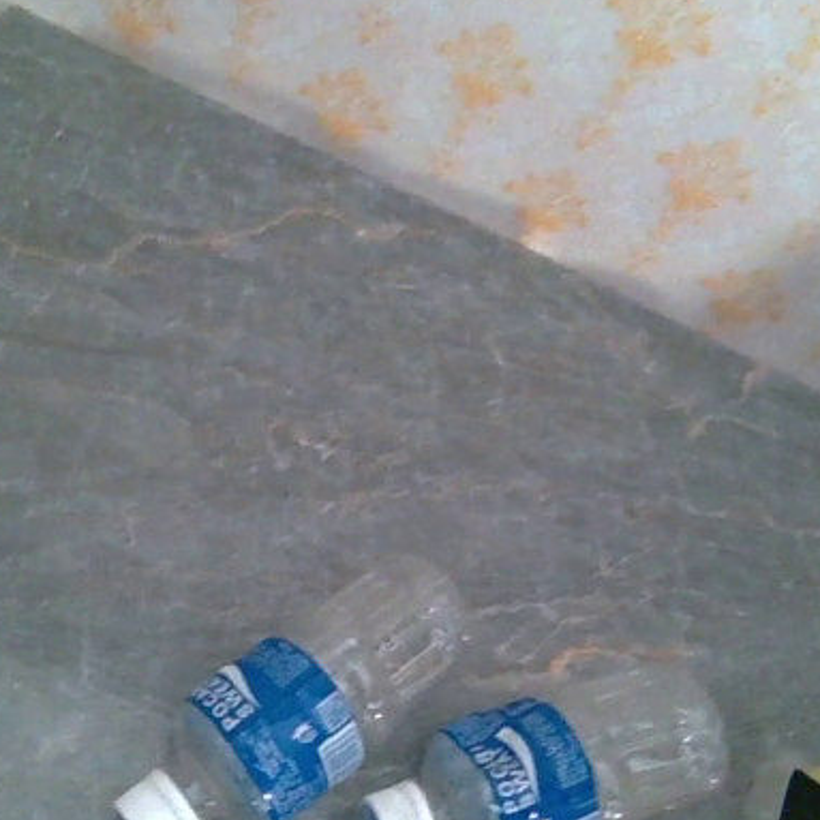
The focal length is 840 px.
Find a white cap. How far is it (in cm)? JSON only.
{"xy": [155, 810], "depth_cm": 30.3}
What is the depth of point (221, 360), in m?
0.46
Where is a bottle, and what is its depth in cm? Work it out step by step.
Location: (279, 726)
Edges: (249, 653), (344, 780)
Apparent size = sqrt((344 - 249)^2 + (780 - 653)^2) = 159 px
True size ≈ 6.2 cm
Distance from the camera = focal length * true size / apparent size = 840 * 6.2 / 159 = 32.8 cm
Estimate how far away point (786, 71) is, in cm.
43.4
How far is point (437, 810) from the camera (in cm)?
33.2
